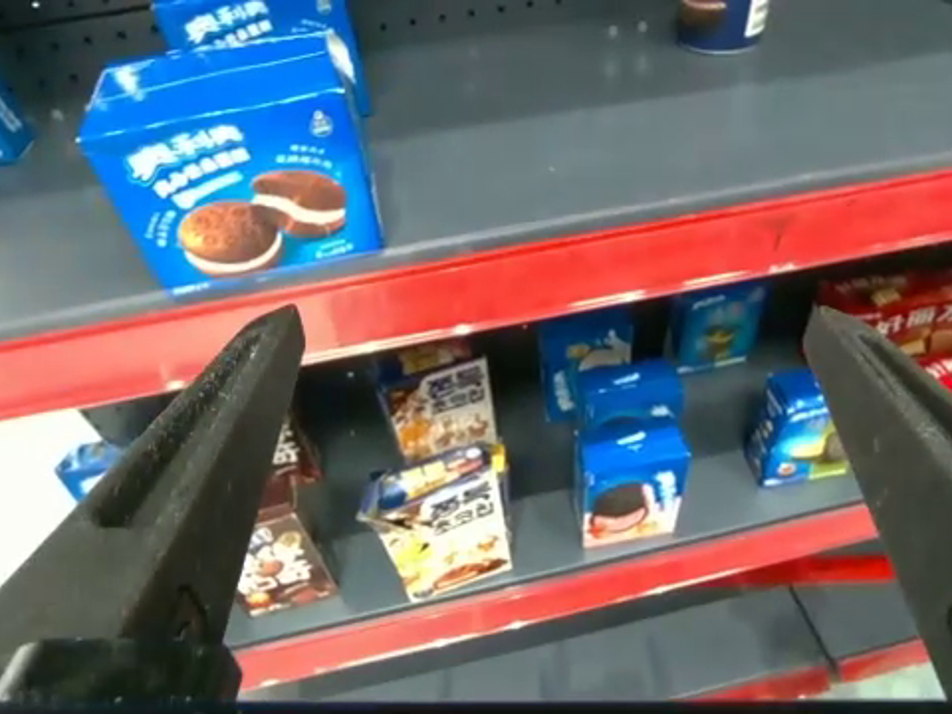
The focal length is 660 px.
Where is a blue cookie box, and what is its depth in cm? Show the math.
Pixel: (246, 106)
Endpoints: (110, 190), (358, 130)
Apparent span = sqrt((358 - 110)^2 + (190 - 130)^2) = 255 px
Real span ≈ 10.6 cm
Depth = focal length * real span / apparent span = 660 * 10.6 / 255 = 27.4 cm
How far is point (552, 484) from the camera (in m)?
0.712
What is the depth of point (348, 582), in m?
0.669
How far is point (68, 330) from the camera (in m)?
0.315
